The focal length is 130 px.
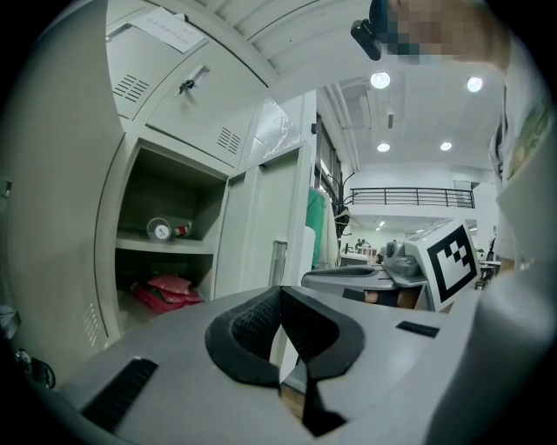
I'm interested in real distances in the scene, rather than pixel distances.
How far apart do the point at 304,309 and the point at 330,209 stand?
106.4 centimetres

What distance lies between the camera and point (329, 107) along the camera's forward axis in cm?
292.8

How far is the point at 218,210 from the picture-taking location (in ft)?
1.316

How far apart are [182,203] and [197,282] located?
316 millimetres

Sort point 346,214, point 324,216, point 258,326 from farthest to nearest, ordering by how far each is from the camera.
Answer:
point 346,214, point 324,216, point 258,326

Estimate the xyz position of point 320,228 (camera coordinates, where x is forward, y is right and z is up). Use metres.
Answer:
(1.005, 0.325, -0.059)

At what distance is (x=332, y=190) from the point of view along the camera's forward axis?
388.1 cm

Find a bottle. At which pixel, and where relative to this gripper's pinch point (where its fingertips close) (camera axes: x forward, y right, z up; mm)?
[157, 229], offset (110, -265, 36)

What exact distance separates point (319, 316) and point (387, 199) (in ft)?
21.967

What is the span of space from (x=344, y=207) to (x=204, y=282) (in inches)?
53.91

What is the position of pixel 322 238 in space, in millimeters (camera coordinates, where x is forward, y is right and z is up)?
(984, 334, -139)

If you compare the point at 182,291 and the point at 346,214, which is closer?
the point at 182,291

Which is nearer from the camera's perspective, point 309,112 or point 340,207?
point 340,207

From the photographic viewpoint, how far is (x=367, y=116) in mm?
3112

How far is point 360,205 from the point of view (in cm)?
525.9

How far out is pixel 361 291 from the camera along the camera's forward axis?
0.337ft

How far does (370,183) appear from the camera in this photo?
511.2 cm

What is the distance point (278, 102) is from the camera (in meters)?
1.149
